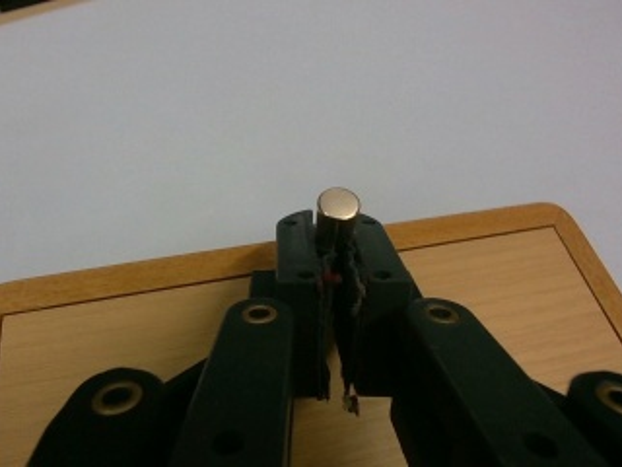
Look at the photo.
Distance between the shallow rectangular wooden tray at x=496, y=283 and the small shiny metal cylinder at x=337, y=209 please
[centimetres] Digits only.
7.5
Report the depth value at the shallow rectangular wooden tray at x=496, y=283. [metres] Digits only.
0.134
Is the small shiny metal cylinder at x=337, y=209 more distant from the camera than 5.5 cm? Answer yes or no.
yes
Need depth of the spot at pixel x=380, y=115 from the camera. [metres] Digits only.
0.214
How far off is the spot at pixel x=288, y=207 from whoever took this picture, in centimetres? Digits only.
17.3
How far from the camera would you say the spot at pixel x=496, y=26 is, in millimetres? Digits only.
281
